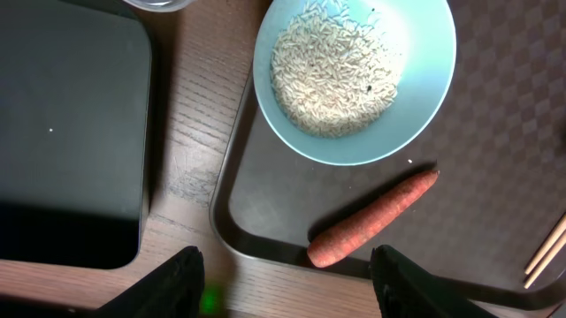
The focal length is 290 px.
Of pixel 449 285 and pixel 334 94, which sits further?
pixel 449 285

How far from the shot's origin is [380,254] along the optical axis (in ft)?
0.290

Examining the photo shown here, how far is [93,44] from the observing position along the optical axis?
0.191m

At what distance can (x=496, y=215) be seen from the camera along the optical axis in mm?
279

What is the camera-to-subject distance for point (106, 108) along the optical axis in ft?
0.679

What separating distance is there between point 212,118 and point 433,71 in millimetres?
157

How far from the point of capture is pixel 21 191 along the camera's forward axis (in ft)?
0.741

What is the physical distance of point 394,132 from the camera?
0.197 m

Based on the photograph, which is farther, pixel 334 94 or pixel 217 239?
pixel 217 239

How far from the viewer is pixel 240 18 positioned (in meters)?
0.195

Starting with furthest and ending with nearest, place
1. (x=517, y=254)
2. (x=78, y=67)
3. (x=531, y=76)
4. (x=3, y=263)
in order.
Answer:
(x=517, y=254) → (x=3, y=263) → (x=531, y=76) → (x=78, y=67)

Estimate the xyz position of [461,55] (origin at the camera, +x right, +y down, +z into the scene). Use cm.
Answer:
(13.3, -7.9, 21.6)

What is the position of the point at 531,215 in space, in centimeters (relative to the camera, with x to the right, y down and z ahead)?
(24.6, 5.6, 28.4)

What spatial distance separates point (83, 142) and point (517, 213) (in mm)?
394

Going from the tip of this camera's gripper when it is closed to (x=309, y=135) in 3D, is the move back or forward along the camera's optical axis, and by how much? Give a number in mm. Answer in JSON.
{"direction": "forward", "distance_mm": 109}

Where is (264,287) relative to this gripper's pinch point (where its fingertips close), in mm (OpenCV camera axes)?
(-20, 97, 196)

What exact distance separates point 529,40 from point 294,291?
29.9cm

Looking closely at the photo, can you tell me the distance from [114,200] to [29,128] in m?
0.078

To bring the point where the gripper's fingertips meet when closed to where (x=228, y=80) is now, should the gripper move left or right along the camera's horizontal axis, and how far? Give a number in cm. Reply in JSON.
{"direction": "left", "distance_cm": 4.0}

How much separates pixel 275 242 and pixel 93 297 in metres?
0.187

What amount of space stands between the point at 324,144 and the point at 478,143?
0.482 ft

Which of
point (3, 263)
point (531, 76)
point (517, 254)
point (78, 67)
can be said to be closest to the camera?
point (78, 67)

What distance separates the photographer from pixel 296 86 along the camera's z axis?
7.65 inches

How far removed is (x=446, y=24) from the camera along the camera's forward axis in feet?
0.530

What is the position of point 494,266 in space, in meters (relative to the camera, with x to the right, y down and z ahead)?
(0.226, 0.115, 0.306)

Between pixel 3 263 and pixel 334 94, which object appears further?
pixel 3 263

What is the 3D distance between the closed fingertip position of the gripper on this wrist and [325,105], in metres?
0.128
